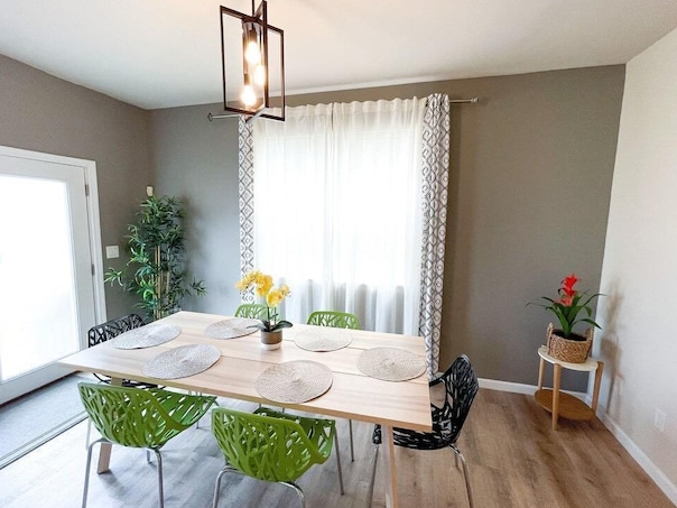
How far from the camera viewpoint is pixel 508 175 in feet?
8.21

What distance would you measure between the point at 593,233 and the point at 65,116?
14.8 ft

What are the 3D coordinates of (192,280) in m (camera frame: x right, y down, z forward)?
(-1.63, 0.30, 3.49)

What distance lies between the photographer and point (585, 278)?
2.43m

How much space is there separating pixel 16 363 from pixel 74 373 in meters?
0.54

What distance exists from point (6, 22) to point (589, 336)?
4.33m

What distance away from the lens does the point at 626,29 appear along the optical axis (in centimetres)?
180

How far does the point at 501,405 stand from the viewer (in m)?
2.51

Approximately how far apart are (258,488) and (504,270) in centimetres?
234

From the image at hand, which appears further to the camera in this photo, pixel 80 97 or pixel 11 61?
pixel 80 97

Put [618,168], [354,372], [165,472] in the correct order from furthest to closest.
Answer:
[618,168] → [165,472] → [354,372]

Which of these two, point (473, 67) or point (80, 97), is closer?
point (473, 67)

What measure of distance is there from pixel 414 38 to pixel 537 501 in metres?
2.79

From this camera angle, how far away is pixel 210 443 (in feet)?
6.87

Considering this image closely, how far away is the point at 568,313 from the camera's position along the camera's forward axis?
2.22 m

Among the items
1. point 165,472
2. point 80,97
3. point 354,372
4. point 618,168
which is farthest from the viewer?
point 80,97

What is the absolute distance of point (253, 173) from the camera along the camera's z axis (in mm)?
3063

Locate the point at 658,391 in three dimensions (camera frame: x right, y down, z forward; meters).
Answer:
(1.88, 0.81, 1.79)

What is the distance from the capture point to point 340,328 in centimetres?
223

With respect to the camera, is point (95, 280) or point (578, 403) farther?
point (95, 280)

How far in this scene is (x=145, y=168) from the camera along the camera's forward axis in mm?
3526

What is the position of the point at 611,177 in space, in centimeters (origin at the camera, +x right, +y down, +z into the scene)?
(206, -58, 230)

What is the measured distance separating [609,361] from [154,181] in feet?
15.0
